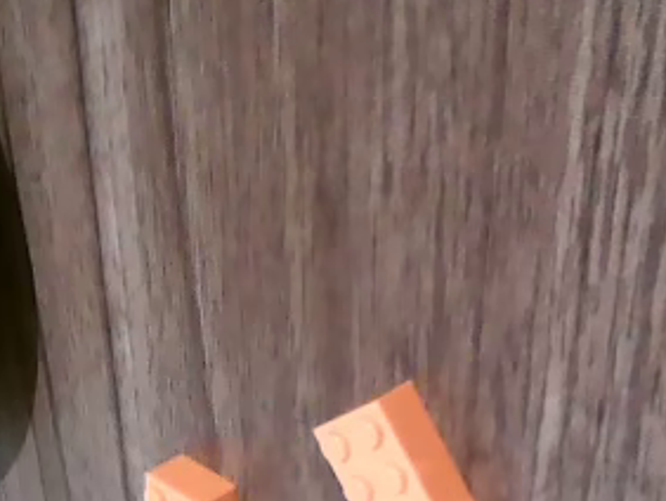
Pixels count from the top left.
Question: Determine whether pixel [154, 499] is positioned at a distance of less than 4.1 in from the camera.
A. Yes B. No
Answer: B. No

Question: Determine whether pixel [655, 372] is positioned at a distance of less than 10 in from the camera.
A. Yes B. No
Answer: A. Yes

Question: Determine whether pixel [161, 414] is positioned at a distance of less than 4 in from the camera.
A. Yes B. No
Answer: B. No

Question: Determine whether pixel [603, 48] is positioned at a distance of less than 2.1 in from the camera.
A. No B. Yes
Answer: A. No

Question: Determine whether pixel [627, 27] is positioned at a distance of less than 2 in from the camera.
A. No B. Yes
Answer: A. No

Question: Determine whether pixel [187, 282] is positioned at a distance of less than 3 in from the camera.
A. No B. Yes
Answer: A. No

